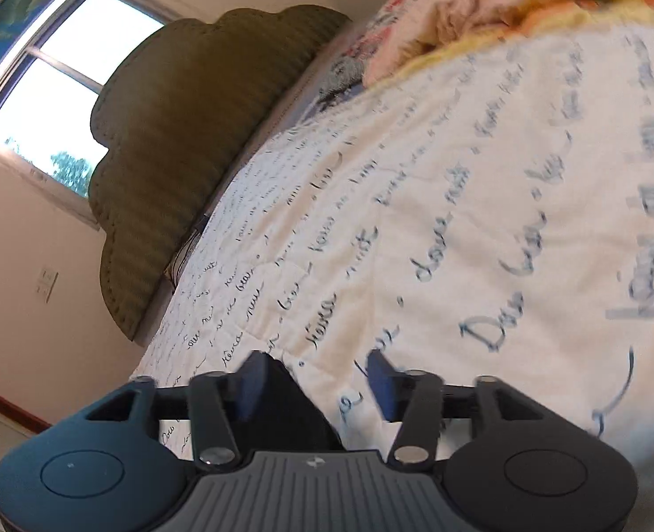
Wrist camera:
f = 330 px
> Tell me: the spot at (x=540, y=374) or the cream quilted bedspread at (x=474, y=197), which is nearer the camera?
The spot at (x=540, y=374)
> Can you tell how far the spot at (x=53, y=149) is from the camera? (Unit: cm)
Roughly 113.0 cm
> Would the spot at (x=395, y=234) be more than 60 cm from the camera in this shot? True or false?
False
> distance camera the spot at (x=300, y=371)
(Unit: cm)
Roughly 24.0 cm
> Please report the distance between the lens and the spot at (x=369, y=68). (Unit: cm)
Roughly 63.6 cm
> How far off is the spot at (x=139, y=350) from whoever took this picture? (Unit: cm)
Roughly 141.9 cm
